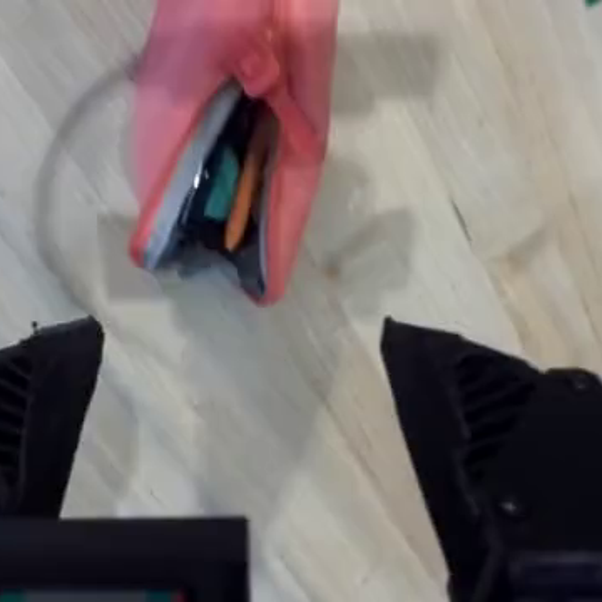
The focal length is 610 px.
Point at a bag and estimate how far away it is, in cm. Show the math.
Position in the image: (233, 102)
Opposite edges: (134, 139), (322, 154)
Apparent span = √((322 - 134)² + (154 - 139)²) = 189 px
Real span ≈ 8.9 cm
Distance from the camera = focal length × real span / apparent span = 610 × 8.9 / 189 = 28.7 cm
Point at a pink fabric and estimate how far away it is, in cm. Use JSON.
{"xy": [255, 40], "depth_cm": 25.2}
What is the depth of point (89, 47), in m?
0.338
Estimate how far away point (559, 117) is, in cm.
36.2
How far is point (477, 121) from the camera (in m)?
0.360
